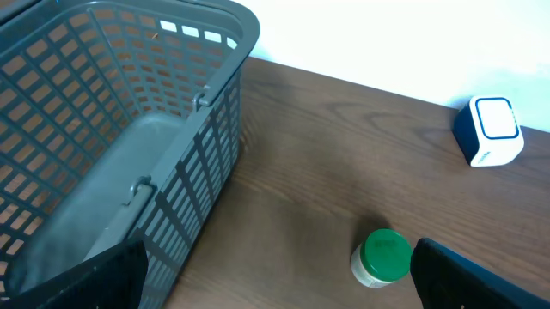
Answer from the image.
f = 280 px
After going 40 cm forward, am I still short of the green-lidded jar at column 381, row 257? no
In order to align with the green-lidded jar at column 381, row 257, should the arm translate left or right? right
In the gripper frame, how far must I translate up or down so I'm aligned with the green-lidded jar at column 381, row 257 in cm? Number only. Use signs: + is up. -21.6
